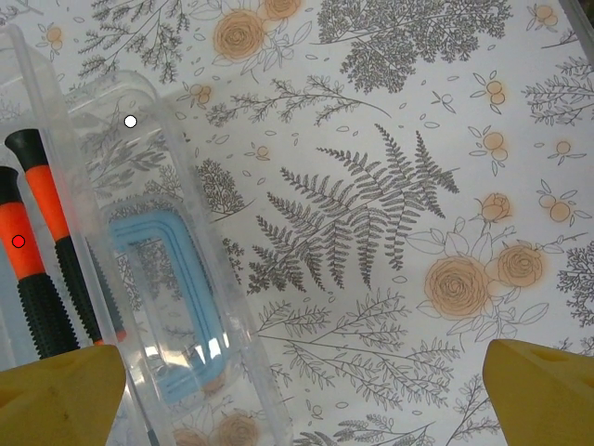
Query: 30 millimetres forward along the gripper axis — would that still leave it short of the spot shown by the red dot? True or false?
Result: true
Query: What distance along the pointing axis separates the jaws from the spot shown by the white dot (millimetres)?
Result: 215 millimetres
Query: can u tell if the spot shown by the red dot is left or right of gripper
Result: left
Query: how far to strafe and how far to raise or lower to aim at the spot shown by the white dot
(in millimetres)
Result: left 130 millimetres, up 25 millimetres
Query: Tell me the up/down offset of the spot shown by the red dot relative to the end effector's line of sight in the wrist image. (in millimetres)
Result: up 4 millimetres
